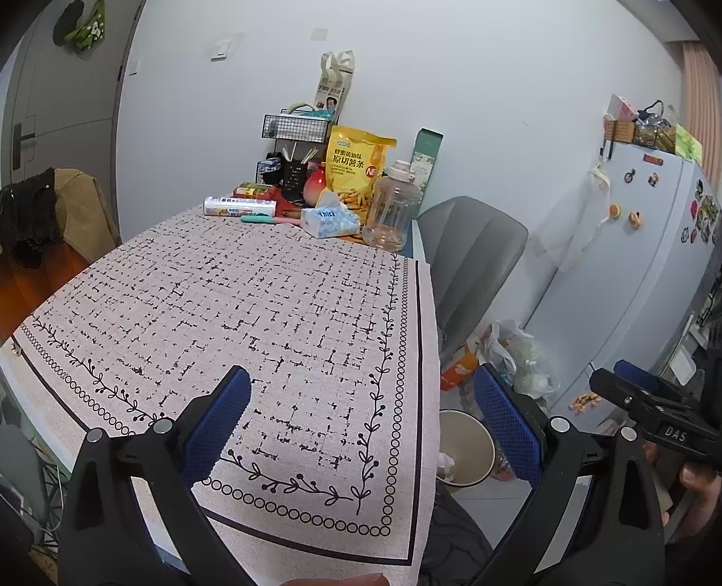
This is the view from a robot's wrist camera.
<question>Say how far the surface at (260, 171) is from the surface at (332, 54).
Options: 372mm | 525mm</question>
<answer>525mm</answer>
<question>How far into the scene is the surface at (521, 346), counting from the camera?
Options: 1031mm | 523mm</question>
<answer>1031mm</answer>
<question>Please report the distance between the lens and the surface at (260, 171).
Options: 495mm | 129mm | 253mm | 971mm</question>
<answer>971mm</answer>
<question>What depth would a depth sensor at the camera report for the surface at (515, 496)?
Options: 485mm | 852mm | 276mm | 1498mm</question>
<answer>852mm</answer>
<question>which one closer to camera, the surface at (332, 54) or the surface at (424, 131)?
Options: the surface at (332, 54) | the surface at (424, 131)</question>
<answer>the surface at (332, 54)</answer>
